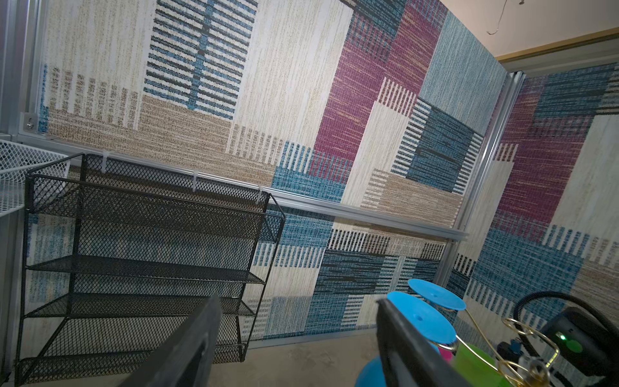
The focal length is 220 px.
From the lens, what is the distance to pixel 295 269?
0.618 m

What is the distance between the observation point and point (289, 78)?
18.72 inches

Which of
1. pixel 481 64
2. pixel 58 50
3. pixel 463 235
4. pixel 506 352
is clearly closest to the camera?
pixel 58 50

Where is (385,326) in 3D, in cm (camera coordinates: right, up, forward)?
(3.7, -5.5, 9.2)

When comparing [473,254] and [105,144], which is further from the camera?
[473,254]

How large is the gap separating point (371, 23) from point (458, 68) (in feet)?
1.141

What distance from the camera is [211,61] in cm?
41.6

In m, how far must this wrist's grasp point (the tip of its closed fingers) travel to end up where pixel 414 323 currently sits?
0.215

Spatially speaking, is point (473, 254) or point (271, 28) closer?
point (271, 28)

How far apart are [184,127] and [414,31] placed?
23.81 inches

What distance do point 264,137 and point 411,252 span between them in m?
0.674

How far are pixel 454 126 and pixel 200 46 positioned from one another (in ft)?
2.539

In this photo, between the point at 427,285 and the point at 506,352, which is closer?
the point at 427,285

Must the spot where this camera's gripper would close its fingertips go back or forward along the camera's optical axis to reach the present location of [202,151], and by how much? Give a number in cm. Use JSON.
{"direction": "forward", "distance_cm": 35.7}

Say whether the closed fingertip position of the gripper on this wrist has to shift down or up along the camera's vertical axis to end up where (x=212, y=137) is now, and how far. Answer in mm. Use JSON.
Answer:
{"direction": "up", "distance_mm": 147}

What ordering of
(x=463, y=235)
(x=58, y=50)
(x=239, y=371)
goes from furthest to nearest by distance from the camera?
1. (x=463, y=235)
2. (x=239, y=371)
3. (x=58, y=50)

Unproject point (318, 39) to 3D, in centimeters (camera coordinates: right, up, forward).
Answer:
(4.7, 30.3, 47.7)

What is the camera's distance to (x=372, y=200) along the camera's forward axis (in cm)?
66.4

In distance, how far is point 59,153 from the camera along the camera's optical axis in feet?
1.104

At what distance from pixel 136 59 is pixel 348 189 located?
53.3cm

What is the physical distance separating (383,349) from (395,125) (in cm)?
62.3

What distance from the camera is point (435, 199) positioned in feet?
2.541

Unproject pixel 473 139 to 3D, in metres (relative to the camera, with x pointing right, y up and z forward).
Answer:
(0.631, 0.159, 0.774)

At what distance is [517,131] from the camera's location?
0.747 metres

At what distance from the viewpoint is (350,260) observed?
69.4cm

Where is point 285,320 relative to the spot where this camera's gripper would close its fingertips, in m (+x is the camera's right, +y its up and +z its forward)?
(-0.034, -0.315, 0.543)

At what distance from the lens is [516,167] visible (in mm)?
735
